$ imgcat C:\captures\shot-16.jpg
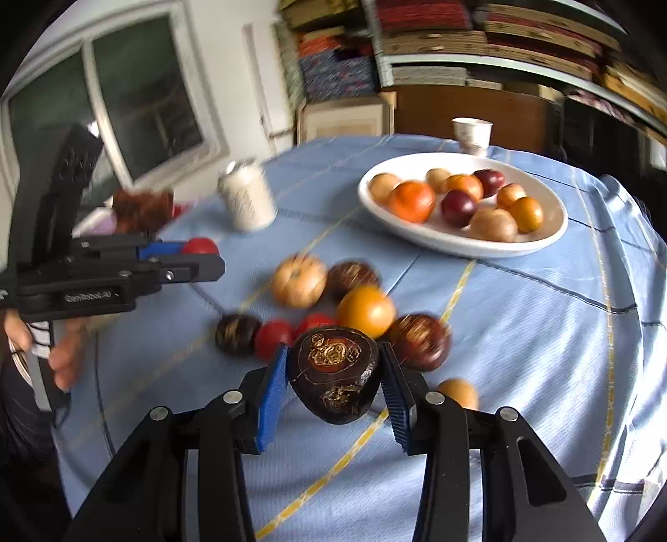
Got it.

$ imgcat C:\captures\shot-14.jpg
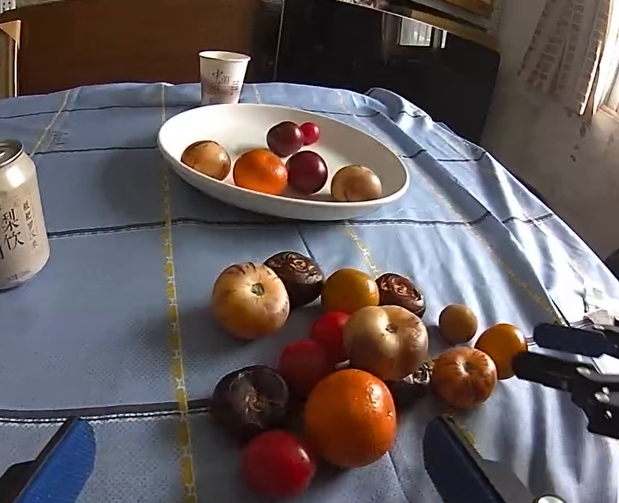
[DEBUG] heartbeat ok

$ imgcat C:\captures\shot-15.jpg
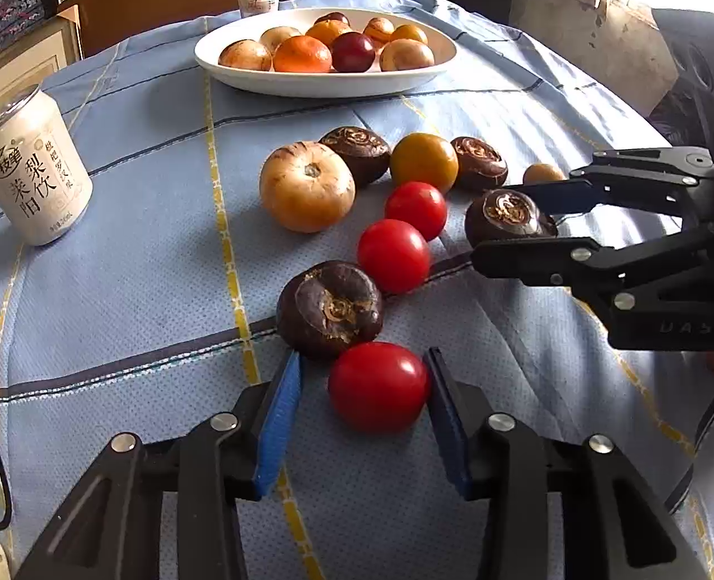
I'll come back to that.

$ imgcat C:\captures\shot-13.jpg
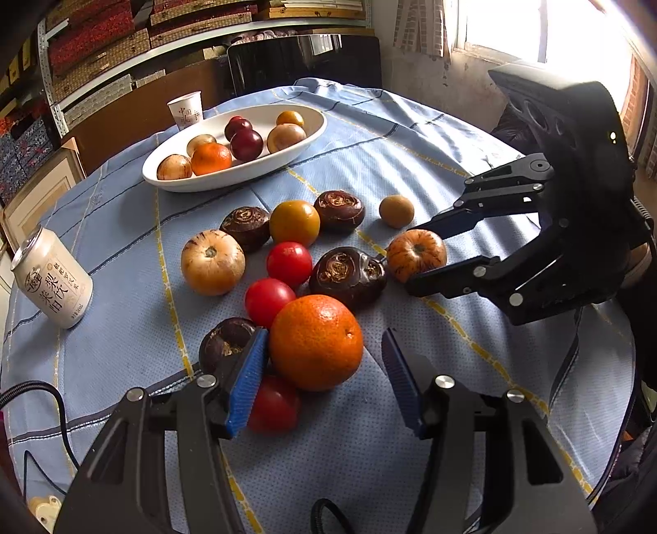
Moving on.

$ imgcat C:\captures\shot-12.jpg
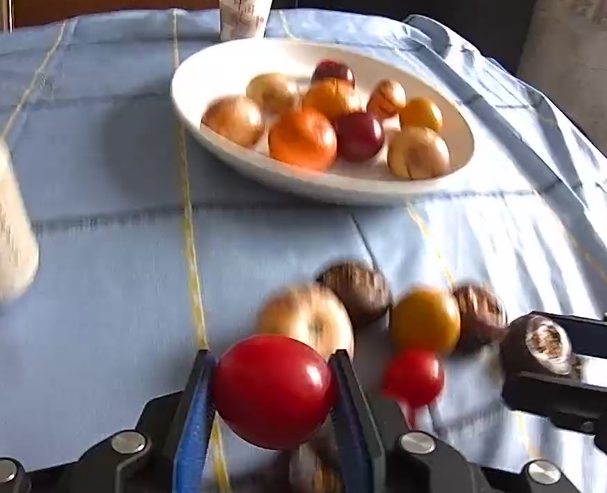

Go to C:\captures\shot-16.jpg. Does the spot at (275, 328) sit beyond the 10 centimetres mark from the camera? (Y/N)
Y
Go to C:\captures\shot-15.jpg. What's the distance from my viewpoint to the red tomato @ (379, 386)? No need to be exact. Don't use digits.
ten centimetres
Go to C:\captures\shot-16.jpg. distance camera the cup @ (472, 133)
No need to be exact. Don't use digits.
thirty-six centimetres
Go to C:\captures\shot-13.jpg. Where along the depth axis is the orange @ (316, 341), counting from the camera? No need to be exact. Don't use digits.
ten centimetres
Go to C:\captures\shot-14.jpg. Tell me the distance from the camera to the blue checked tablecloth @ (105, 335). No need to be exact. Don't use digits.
twenty-two centimetres
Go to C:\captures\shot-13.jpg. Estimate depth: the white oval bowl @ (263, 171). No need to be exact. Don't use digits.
twenty-three centimetres
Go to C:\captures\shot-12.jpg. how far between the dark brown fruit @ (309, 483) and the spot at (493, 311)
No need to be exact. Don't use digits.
fourteen centimetres
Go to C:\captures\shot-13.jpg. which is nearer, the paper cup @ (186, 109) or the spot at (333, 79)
the paper cup @ (186, 109)
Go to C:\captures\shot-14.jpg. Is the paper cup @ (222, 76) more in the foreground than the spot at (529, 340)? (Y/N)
N
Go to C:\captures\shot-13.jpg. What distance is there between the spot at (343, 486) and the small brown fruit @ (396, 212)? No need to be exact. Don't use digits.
nineteen centimetres
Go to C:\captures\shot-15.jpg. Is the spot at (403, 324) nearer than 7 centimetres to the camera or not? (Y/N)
N
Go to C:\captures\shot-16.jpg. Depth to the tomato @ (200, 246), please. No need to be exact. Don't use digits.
seventeen centimetres
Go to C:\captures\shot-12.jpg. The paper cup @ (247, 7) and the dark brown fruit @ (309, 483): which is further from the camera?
the paper cup
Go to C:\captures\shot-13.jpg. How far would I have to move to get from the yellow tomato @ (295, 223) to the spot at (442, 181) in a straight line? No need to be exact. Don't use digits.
nineteen centimetres
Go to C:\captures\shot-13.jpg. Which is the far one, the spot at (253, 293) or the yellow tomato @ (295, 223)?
the yellow tomato @ (295, 223)
